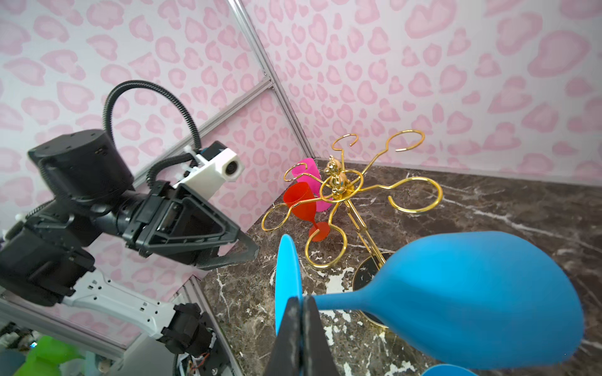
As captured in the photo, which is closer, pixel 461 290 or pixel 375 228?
pixel 461 290

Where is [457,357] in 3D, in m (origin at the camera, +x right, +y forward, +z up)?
(0.084, 0.111, -0.084)

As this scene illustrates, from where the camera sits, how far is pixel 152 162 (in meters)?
0.679

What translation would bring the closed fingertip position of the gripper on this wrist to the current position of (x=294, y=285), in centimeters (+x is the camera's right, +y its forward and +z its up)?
(-0.3, 0.8, 0.7)

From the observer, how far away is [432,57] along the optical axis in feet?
1.640

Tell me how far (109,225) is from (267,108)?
778 millimetres

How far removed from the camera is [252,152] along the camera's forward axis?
91.9cm

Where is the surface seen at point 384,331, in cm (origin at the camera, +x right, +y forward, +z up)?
(16.9, 41.4, -26.2)

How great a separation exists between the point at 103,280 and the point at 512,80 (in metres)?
0.927

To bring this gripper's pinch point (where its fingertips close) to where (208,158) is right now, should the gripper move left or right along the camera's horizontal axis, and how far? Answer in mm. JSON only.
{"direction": "left", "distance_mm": 117}

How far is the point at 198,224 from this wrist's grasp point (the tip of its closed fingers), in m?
0.188

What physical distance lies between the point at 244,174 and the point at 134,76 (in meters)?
0.463

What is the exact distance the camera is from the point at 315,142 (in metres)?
1.013

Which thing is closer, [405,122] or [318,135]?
[405,122]

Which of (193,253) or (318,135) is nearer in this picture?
(193,253)

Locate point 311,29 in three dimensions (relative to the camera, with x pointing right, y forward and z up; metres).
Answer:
(0.041, 0.659, 0.466)

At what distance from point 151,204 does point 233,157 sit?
0.102 meters

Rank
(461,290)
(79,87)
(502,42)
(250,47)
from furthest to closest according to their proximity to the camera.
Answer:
(250,47) > (79,87) > (502,42) > (461,290)

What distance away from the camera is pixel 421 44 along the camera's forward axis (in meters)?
0.499

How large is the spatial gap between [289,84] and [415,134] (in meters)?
0.526

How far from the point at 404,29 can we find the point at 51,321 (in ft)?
3.900

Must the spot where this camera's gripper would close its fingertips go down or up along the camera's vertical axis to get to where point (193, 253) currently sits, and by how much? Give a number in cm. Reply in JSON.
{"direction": "down", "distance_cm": 2.2}

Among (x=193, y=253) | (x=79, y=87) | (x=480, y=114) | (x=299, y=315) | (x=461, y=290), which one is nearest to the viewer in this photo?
(x=299, y=315)

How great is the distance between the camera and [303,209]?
0.591 meters

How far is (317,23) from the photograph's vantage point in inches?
25.12

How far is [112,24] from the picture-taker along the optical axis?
598 millimetres

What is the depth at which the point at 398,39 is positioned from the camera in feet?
1.720
